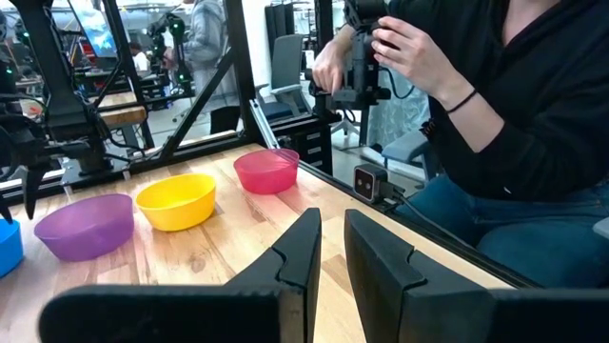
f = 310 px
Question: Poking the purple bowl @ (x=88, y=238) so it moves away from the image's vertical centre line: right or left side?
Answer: Right.

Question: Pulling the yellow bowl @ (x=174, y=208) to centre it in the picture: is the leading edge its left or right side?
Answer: Right.

